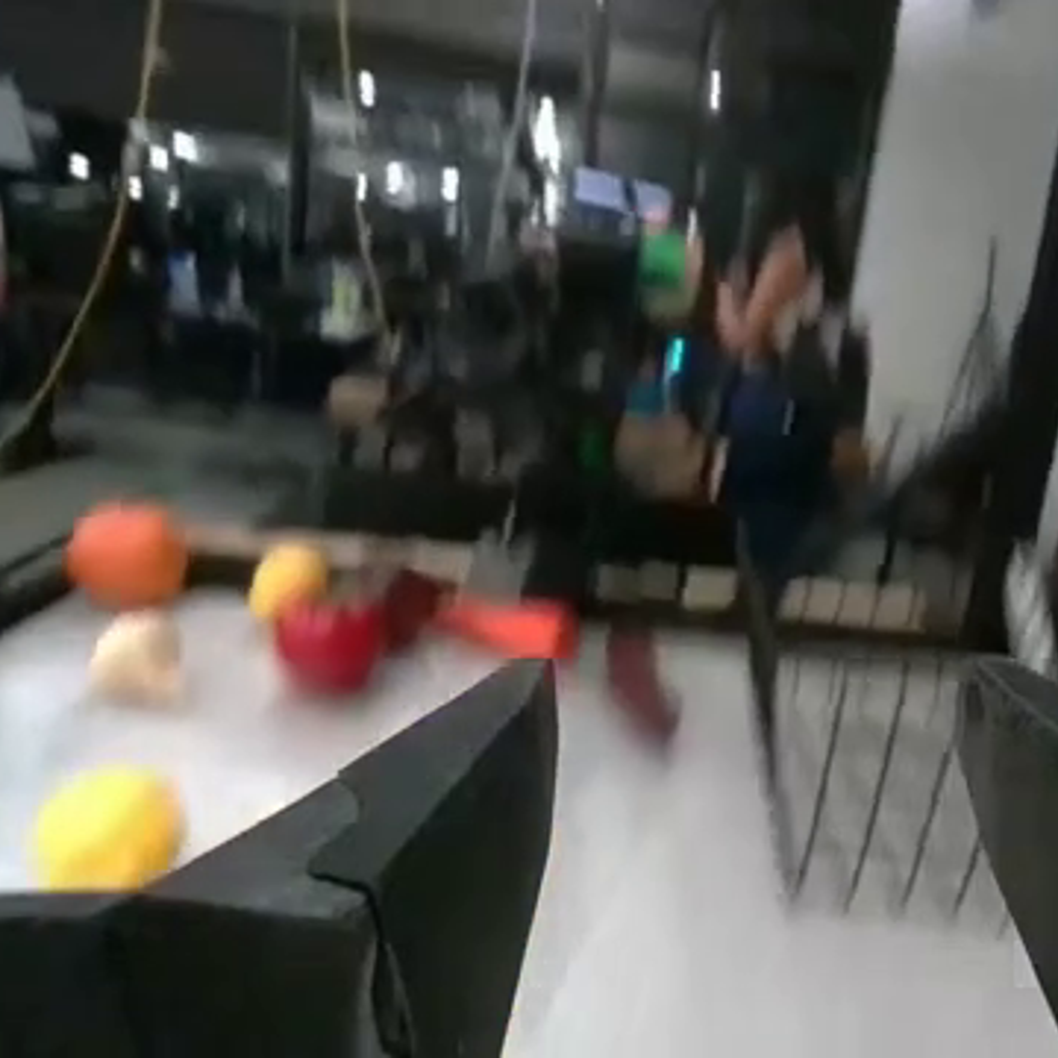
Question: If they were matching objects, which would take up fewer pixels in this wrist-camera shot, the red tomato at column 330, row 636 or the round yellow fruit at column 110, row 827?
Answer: The red tomato

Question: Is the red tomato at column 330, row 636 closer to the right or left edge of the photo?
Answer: Left

